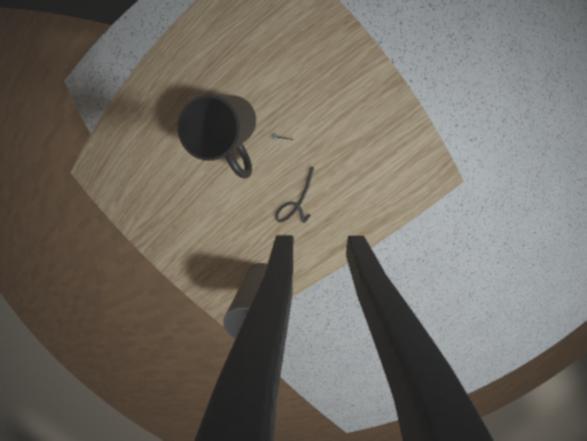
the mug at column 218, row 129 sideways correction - 11 cm to the left.
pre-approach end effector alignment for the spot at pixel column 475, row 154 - 25 cm to the right / 1 cm up.
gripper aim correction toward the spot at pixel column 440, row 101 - 18 cm to the right / 8 cm up.
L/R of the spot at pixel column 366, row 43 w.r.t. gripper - Right.
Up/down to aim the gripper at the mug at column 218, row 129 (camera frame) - Up.
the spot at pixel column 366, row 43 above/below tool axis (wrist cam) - 14 cm up.
